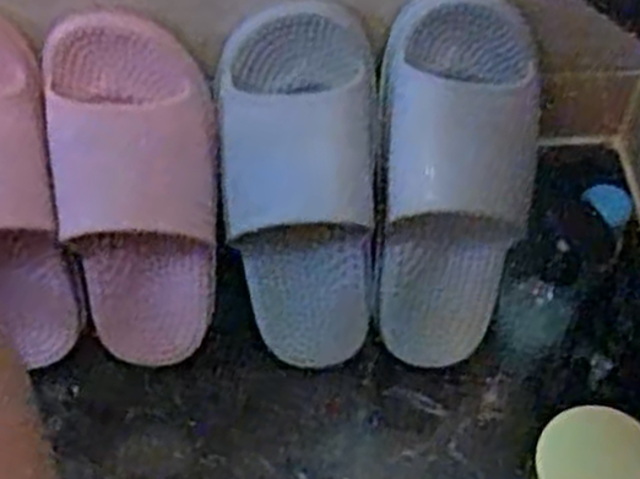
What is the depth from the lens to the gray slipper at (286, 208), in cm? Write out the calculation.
Opposite edges: (295, 3), (295, 368)
Actual size parallel to the image plane ≈ 24.5 cm
Size in the image = 368 - 3 = 365 px
Focal length ≈ 970 px
Distance = focal length * actual size / size in the image = 970 * 24.5 / 365 = 65.1 cm
